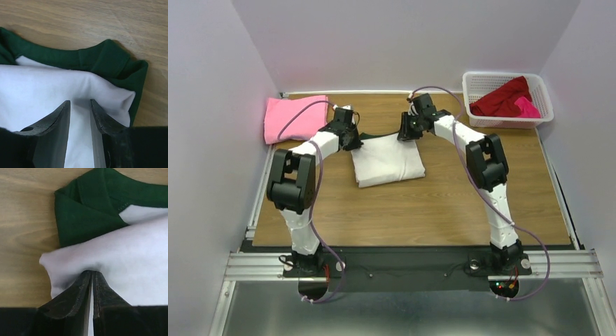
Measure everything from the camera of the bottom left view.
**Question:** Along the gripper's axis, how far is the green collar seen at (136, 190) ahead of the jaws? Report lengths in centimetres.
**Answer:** 7.9

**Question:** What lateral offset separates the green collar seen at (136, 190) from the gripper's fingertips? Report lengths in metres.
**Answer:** 0.042 to the right

